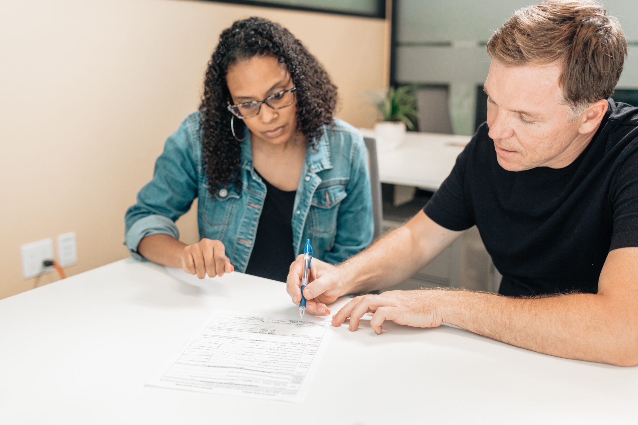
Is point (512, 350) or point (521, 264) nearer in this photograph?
point (512, 350)

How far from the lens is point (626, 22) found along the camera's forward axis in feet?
9.92

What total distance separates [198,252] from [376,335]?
1.51 ft

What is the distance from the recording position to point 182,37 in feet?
7.29

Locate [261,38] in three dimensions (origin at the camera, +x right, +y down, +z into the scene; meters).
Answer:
(-0.16, -0.48, 1.45)

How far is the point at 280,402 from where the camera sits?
0.80 metres

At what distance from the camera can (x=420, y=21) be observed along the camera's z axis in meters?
3.73

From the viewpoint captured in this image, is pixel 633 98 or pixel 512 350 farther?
pixel 633 98

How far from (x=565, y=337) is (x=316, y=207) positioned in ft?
2.70

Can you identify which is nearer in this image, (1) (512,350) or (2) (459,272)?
(1) (512,350)

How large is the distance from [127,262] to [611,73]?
1.19m

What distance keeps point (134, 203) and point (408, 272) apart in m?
1.27

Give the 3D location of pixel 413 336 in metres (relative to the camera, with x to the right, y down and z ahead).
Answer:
(0.18, 0.23, 0.99)

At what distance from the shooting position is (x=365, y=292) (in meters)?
1.32

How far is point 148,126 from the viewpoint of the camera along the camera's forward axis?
2.15 metres

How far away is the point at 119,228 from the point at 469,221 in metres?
1.38

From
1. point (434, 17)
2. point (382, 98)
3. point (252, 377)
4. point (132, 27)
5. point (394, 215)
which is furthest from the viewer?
point (434, 17)

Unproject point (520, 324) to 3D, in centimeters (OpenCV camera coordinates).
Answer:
(36, 20, 93)

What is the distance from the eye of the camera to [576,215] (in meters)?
1.13

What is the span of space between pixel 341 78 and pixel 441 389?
2802 millimetres

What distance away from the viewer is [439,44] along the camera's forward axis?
3665 mm

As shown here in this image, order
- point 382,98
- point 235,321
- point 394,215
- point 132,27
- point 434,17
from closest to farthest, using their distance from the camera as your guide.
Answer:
point 235,321
point 132,27
point 394,215
point 382,98
point 434,17

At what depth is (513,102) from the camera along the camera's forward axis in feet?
3.42
